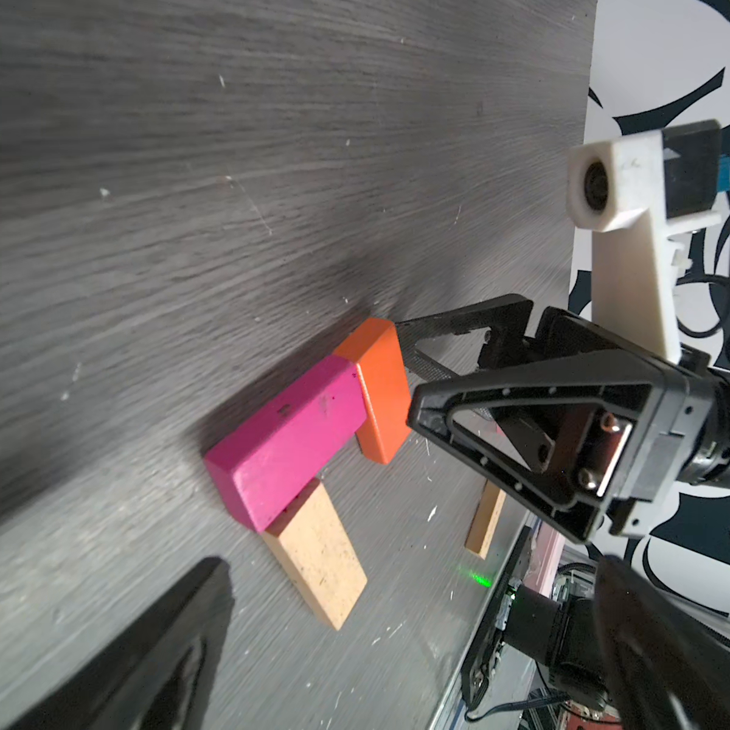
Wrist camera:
Query: What's the straight-line gap from fingertip to the magenta block at column 291, row 443?
Result: ~2.4 inches
